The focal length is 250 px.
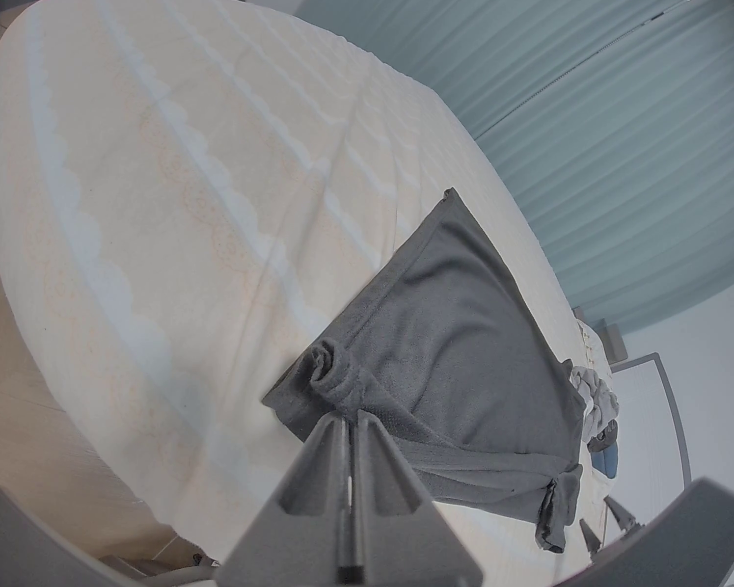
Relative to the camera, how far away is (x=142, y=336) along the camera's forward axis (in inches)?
3.05

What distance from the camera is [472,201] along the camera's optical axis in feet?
1.504

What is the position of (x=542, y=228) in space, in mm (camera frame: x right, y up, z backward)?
(1089, 388, -1384)

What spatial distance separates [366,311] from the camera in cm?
15.6

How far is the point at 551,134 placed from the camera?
3.608 feet

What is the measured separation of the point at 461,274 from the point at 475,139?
1.464 metres

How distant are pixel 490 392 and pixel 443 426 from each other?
89mm

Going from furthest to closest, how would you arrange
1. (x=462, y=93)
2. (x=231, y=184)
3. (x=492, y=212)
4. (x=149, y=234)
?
(x=462, y=93) > (x=492, y=212) > (x=231, y=184) > (x=149, y=234)

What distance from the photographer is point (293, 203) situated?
152mm

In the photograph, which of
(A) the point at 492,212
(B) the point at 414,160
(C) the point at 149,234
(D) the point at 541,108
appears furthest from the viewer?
(D) the point at 541,108

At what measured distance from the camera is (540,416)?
0.997ft

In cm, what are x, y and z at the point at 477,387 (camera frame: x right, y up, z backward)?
(10.0, -8.5, -21.4)

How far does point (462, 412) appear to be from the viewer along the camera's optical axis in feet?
0.615

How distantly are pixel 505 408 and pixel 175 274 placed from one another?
30.2cm

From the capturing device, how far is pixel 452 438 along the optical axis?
0.555 ft

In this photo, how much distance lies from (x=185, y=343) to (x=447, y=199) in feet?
1.119

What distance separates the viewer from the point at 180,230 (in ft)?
0.325

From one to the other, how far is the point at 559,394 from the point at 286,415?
525 millimetres

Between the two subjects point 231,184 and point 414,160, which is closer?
point 231,184

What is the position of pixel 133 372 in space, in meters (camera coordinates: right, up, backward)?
(-0.088, -0.031, -0.072)

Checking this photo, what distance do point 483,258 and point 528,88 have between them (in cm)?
147.5

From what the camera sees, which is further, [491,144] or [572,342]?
[491,144]

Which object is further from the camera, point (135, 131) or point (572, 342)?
point (572, 342)
